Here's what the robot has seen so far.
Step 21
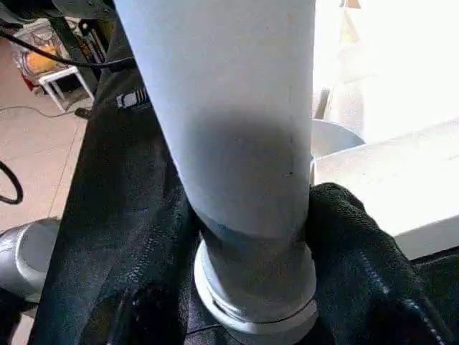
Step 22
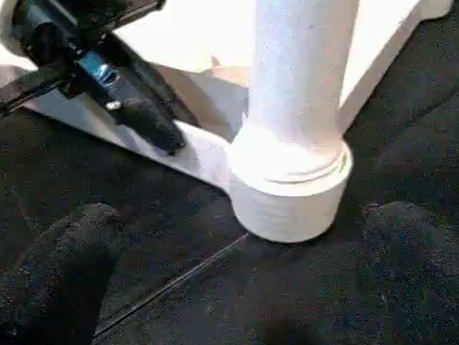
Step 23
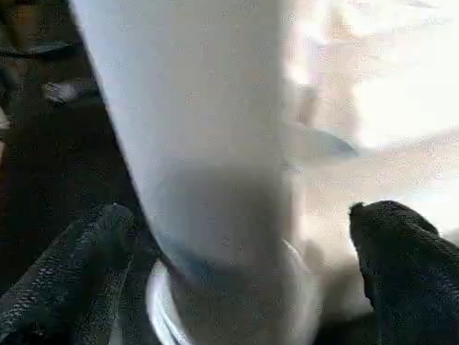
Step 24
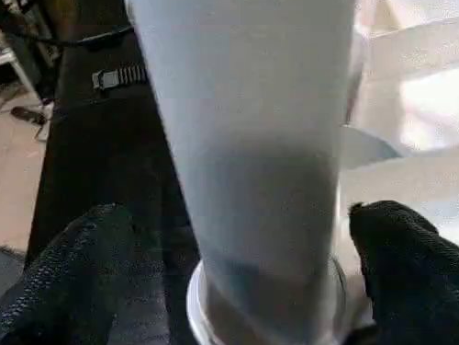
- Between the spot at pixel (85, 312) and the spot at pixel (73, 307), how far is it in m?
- 0.004 meters
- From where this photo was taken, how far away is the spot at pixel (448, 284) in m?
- 0.066 meters
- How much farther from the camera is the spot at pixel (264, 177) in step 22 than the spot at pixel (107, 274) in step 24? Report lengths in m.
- 0.119 meters
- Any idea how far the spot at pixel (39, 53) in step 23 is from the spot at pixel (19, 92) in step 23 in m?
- 0.071 meters
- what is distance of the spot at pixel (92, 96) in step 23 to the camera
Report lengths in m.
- 0.354 meters
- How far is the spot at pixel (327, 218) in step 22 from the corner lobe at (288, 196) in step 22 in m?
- 0.035 meters
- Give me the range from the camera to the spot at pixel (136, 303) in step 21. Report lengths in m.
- 0.063 meters
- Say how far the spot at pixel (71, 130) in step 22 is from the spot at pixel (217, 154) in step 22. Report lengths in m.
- 0.153 meters
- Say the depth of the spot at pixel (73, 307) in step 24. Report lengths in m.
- 0.067 meters
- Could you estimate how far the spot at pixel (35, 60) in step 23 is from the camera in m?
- 0.428 meters
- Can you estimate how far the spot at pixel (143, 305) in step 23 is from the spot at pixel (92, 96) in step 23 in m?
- 0.235 meters
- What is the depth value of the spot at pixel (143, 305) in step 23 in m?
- 0.195 meters
